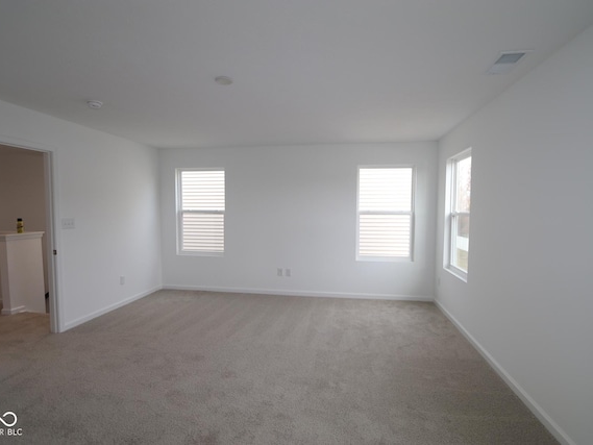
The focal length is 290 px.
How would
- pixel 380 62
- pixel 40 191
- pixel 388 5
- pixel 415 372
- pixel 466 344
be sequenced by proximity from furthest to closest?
pixel 40 191
pixel 466 344
pixel 415 372
pixel 380 62
pixel 388 5

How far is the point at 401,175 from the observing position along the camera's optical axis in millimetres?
4577

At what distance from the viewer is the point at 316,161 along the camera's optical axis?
4690 mm

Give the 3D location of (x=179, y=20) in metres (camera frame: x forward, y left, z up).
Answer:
(1.58, 0.63, 1.10)

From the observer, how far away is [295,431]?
1.89 m

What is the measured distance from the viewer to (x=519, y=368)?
2215 mm

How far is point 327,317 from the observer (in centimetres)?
387

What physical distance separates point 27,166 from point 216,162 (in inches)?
130

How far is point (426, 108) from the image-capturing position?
293 cm

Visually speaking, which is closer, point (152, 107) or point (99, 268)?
point (152, 107)

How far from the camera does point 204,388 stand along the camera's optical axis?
2.34 m

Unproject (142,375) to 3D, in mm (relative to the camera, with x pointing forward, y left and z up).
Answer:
(2519, 1324, -1317)

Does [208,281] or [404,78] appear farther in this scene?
[208,281]

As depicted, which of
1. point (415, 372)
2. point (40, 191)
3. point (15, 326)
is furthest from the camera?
point (40, 191)

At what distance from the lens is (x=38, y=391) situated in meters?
2.31

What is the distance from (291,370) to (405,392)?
3.17 ft

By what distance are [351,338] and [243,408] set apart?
59.9 inches

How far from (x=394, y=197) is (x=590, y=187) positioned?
9.92 feet

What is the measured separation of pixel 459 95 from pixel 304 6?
1805mm

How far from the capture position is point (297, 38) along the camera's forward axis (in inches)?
68.0

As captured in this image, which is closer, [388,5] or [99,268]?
[388,5]

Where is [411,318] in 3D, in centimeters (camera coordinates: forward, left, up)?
(381, -152, -127)

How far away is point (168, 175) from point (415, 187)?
4168 millimetres
